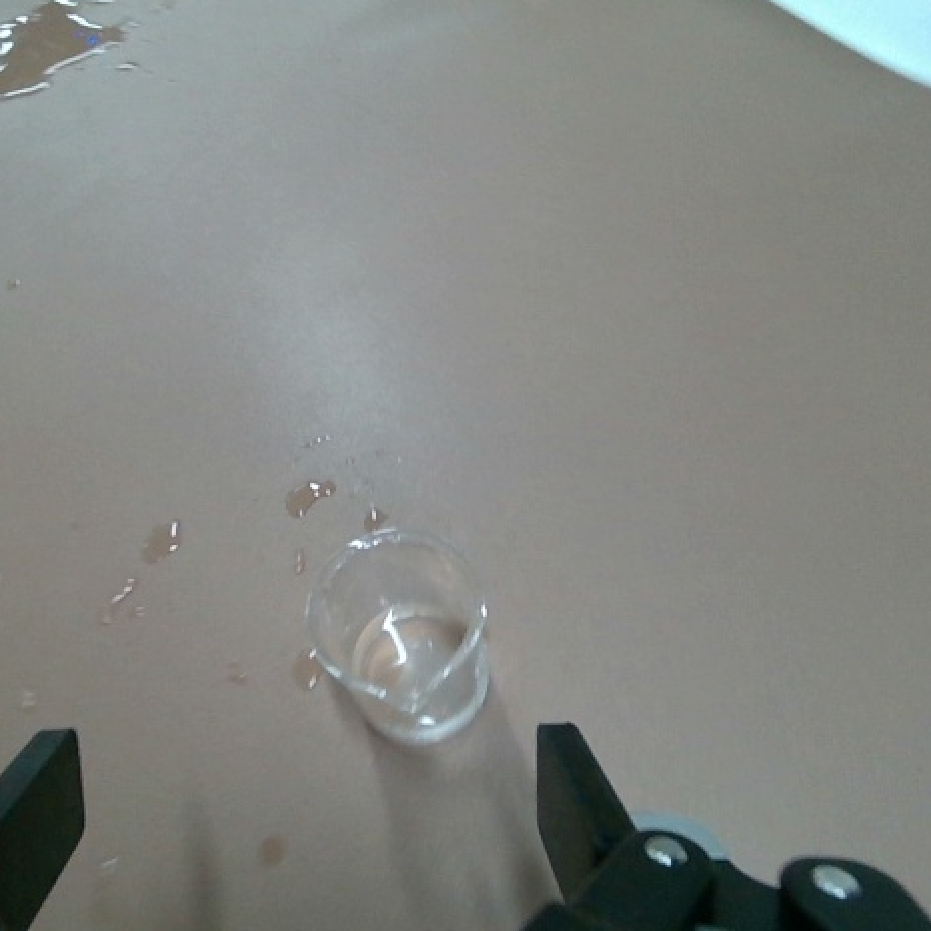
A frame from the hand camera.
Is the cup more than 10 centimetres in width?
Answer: no
